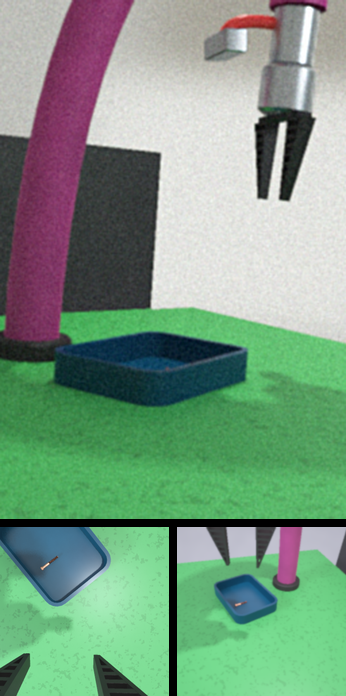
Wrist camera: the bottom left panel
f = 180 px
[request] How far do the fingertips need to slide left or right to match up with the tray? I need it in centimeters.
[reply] Left by 3.8 cm.
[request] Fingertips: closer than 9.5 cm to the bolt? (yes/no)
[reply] No.
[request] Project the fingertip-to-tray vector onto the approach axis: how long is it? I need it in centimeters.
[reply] Approximately 19.0 cm.
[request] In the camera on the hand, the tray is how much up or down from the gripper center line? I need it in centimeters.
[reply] Up by 13.2 cm.
